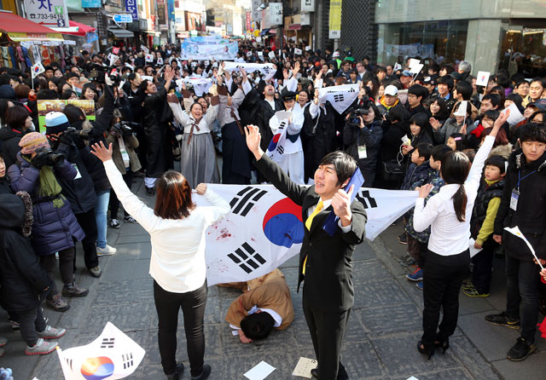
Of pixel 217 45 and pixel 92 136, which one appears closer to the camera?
pixel 92 136

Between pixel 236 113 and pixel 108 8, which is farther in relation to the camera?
pixel 108 8

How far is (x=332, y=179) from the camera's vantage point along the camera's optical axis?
2.63 metres

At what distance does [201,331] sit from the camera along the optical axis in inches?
126

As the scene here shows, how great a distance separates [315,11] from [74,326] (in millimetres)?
28216

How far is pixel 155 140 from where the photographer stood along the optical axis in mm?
7227

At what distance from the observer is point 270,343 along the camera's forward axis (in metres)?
3.83

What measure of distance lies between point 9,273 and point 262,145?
14.2ft

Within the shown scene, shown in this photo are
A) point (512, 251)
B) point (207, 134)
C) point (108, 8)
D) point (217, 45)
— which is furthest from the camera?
point (108, 8)

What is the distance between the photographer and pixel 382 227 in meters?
3.98

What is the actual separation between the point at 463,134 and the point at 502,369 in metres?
2.85

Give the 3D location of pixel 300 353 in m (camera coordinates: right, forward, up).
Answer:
(0.24, 3.70, -1.41)

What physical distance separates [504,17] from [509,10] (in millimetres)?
189

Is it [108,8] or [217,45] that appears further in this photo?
[108,8]

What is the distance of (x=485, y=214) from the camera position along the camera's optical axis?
4219 millimetres

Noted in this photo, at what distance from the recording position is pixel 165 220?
2.91m

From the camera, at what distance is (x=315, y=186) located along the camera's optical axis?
2795 mm

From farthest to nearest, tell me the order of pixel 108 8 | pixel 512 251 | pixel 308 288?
pixel 108 8 → pixel 512 251 → pixel 308 288

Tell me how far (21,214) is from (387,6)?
1758cm

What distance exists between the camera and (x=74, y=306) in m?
4.43

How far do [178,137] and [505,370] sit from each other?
22.5 ft

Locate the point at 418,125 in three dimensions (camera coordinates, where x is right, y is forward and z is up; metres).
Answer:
(1.86, 5.46, 0.82)

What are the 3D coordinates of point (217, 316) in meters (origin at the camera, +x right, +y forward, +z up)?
(-0.55, 4.23, -1.25)
